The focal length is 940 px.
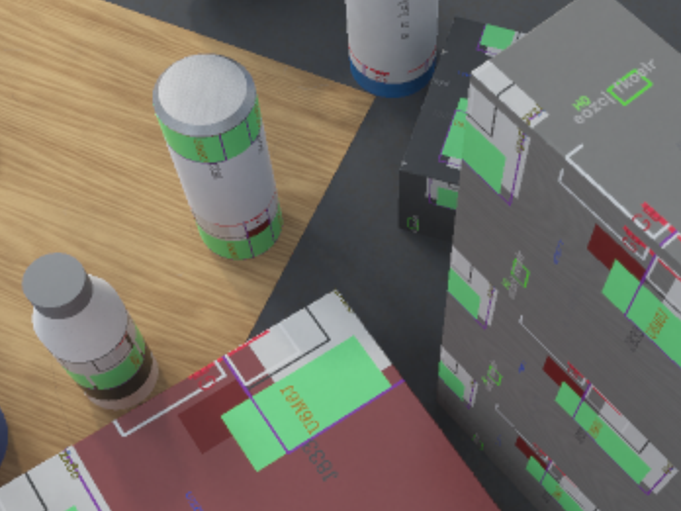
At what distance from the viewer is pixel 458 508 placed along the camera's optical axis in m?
0.47

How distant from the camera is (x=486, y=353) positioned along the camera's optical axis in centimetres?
44.0

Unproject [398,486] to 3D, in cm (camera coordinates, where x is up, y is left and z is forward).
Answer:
(-11.9, -3.0, 47.7)

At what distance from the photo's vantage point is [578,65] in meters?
0.30

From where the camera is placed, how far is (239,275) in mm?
606

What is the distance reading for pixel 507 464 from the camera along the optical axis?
0.52m

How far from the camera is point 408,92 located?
66.8cm

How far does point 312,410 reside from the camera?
501 mm

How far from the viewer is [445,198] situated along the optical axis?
570 mm

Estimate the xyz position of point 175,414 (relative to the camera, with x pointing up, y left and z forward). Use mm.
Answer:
(-85, 88, 504)

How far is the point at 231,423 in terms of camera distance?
0.50m

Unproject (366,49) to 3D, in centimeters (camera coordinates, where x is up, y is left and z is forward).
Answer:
(13.2, -1.8, 63.8)
